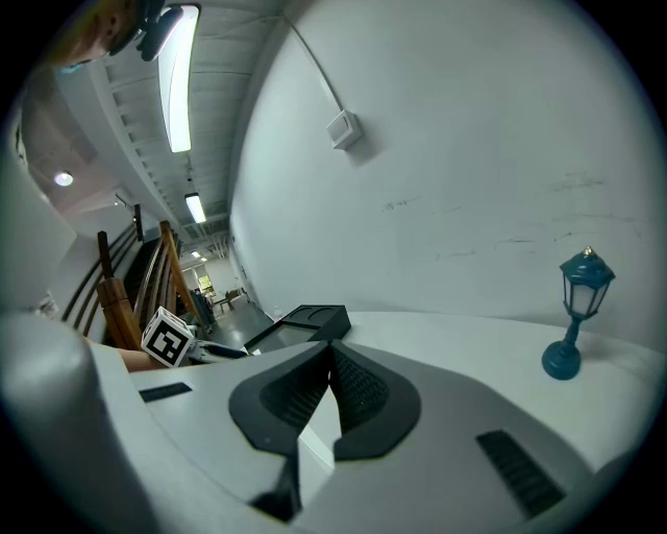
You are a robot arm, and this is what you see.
Q1. Check which of pixel (374,267) and pixel (280,239) is farther from the camera.
1: pixel (374,267) 2: pixel (280,239)
A1. 2: pixel (280,239)

Q2. Check which of pixel (265,245) and pixel (469,184) is farther from the camera.
1: pixel (265,245) 2: pixel (469,184)
A2. 1: pixel (265,245)

Q3. Check which of pixel (417,201) and pixel (190,302) is farther from the camera.
1: pixel (417,201) 2: pixel (190,302)
A3. 2: pixel (190,302)

Q4. What's the z-distance of pixel (227,278) from the camera?
1: 3886 millimetres 2: 973 millimetres 3: 1945 millimetres
A4. 1: 3886 millimetres

Q5. What is the true 3D distance from pixel (374,267) to pixel (265,245)?
1: 672 millimetres 2: 3565 millimetres 3: 2043 millimetres 4: 1171 millimetres
A5. 4: 1171 millimetres

